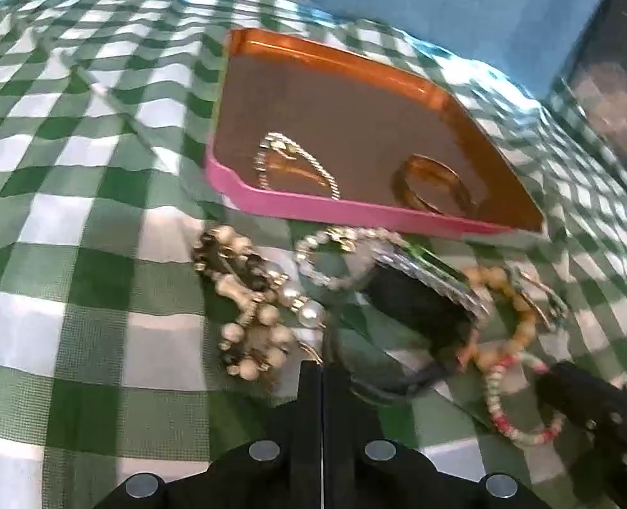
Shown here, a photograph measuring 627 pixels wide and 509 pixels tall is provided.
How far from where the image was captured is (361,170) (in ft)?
0.87

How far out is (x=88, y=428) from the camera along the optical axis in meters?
0.11

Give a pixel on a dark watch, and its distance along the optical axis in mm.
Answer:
[409,299], 153 mm

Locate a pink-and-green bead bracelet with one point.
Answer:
(521, 414)

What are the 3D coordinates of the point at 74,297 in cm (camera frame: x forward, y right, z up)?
(13.6, -9.6, -1.7)

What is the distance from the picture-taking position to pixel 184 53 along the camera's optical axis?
290 millimetres

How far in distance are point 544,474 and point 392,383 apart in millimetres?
97

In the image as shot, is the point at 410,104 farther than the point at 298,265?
Yes

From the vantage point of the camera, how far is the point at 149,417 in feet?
0.39

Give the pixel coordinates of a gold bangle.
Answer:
(435, 185)

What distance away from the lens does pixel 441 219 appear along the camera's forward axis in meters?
0.22

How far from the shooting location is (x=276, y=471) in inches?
2.92

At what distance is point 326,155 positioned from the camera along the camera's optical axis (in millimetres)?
263

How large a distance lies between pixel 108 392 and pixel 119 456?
2.4 centimetres

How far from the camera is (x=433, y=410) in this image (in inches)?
6.19

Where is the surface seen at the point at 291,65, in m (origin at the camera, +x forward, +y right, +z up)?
(0.356, -0.022, 0.188)

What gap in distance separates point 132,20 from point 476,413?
460 mm

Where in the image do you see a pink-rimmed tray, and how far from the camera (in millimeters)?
[291,210], 201 millimeters

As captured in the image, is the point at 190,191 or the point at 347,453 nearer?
the point at 347,453

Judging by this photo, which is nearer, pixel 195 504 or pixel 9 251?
pixel 195 504

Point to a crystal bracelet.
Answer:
(295, 156)

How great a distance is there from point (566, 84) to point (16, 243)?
869 millimetres
